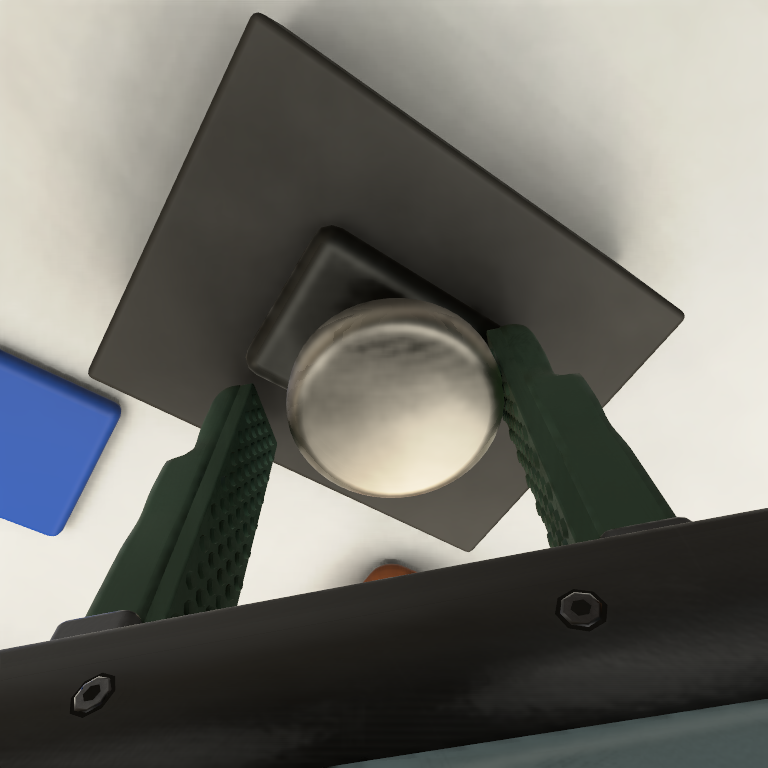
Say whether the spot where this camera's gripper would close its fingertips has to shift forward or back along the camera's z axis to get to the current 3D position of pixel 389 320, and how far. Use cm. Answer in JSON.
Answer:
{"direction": "back", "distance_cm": 3.6}

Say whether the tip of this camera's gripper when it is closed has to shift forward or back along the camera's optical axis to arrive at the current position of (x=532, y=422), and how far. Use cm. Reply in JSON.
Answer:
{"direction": "back", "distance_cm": 4.6}

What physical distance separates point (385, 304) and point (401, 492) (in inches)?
1.76

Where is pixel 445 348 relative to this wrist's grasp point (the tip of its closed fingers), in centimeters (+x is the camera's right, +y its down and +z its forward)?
(1.4, -0.9, -3.3)

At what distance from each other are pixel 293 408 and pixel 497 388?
4.4 cm

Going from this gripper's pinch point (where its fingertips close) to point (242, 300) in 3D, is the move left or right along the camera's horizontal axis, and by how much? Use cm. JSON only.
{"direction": "left", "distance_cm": 3.4}

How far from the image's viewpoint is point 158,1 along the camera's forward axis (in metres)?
0.159

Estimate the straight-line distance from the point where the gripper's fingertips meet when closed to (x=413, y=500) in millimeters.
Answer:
48

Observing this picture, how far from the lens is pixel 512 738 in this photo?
1.90 inches

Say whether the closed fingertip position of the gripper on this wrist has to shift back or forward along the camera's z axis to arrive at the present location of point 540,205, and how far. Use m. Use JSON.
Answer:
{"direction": "forward", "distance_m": 0.037}

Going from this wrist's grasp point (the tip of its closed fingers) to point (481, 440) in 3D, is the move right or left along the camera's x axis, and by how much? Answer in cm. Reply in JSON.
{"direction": "right", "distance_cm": 2.4}

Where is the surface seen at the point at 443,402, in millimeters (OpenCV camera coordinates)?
(13, 4, 126)

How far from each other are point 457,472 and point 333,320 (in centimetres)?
4.5

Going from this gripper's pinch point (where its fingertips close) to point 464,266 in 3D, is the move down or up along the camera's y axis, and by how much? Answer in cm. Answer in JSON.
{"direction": "up", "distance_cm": 3.1}

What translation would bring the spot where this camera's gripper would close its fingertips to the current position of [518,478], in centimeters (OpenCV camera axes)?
(4.3, 2.8, 2.9)

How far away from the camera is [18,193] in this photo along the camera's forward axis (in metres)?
0.180

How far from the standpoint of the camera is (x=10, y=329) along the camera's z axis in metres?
0.200

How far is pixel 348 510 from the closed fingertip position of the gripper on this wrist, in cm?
10.6

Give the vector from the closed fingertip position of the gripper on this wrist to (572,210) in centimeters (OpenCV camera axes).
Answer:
(6.3, -5.7, 3.8)

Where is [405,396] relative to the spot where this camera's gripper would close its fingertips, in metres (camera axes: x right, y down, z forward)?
(0.006, 0.001, -0.028)
